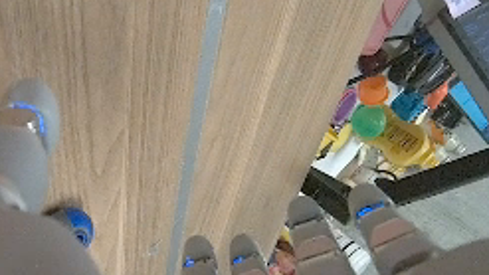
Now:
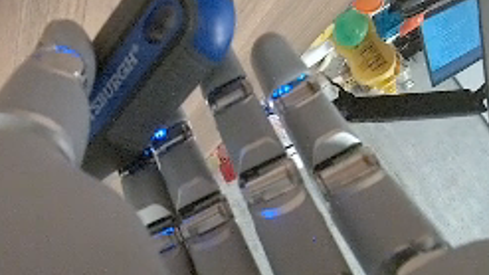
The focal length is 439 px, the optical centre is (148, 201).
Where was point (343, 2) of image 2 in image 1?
[328, 113]
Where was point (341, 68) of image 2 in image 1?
[379, 156]
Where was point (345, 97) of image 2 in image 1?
[384, 182]
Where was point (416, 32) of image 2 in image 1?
[449, 101]
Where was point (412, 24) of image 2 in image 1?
[439, 96]
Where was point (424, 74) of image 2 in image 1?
[474, 135]
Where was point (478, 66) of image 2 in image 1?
out of view
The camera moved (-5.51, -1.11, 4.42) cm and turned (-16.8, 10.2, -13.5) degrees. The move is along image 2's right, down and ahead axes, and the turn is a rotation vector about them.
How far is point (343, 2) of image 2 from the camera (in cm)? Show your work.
In image 1: (328, 113)
Lens distortion: small, but non-square pixels can throw off triangulation
Depth by eye ≈ 50.4 cm
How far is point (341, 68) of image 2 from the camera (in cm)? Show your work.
In image 1: (379, 156)
Lens distortion: small, but non-square pixels can throw off triangulation
Depth by eye ≈ 122.2 cm
